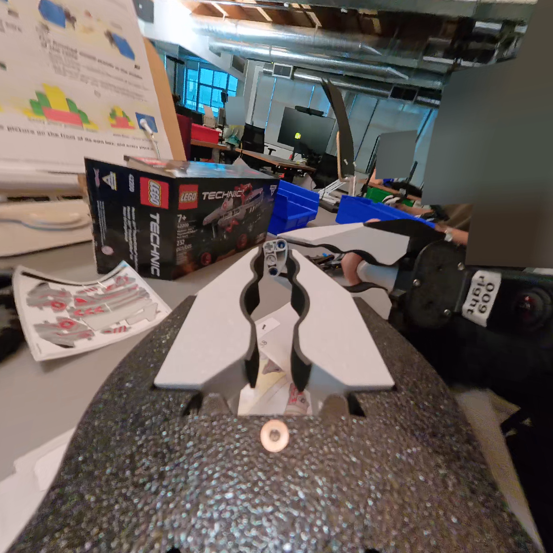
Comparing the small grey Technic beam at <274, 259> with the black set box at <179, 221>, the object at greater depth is the black set box.
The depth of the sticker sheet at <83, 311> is 244 millimetres.
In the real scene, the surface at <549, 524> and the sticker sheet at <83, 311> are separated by 453 millimetres, point to point.
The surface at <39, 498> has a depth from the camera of 131 millimetres.
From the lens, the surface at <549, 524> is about 184 millimetres away.
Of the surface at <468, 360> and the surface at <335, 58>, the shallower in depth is the surface at <468, 360>.
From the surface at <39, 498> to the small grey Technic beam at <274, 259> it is 191 millimetres.
